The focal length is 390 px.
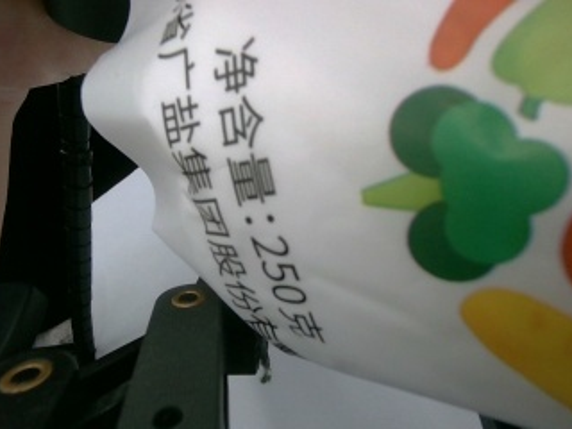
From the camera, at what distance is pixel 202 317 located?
0.08 m

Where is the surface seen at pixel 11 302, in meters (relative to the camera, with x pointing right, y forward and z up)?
(-0.188, 0.273, -0.061)

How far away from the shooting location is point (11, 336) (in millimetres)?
253

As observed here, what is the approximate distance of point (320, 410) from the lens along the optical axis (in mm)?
159

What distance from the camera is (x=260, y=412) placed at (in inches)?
6.73

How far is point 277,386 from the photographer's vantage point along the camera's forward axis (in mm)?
175

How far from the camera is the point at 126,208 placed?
36.0cm

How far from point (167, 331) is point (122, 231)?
0.28m

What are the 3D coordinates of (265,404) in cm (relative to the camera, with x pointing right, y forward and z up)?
(-0.9, 17.2, -8.4)

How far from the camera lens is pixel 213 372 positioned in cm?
6.6

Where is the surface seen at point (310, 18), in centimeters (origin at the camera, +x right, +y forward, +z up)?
(0.3, 5.0, 2.5)

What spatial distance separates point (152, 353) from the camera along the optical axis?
2.75 inches

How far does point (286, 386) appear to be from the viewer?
17.2cm
